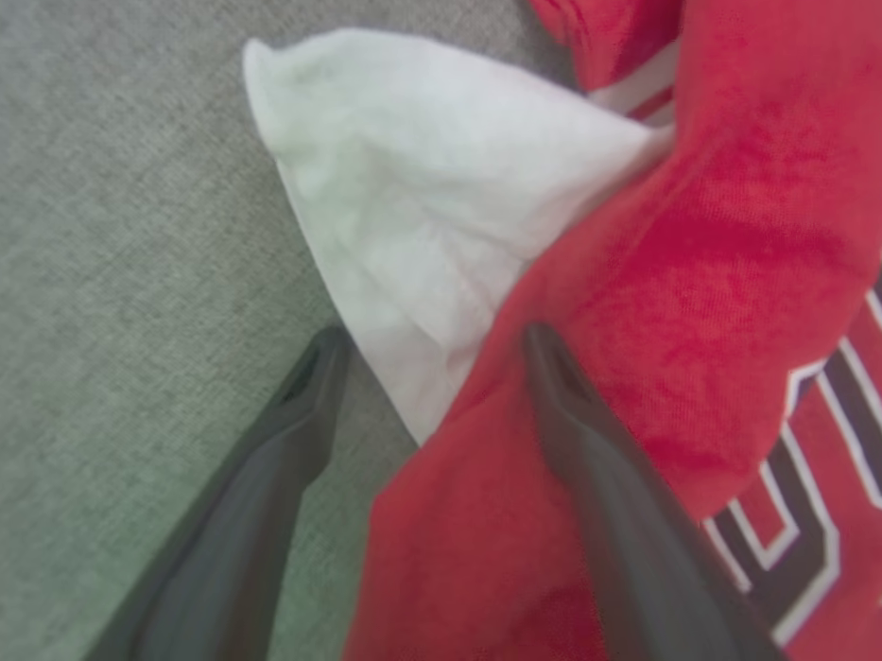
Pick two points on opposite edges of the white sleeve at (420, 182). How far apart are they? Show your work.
Actual size ≈ 6.8 cm
Edge pixels: (249, 42), (526, 268)
Size in pixels = √((526 - 249)² + (268 - 42)²) = 357 px
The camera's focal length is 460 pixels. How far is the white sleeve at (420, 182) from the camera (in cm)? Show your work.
Distance = focal length · actual size / size in pixels = 460 · 6.8 / 357 = 8.8 cm
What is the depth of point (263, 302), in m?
0.089
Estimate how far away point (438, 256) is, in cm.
9.4
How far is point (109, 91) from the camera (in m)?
0.081
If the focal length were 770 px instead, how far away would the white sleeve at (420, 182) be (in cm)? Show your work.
Distance = focal length · actual size / size in pixels = 770 · 6.8 / 357 = 14.7 cm
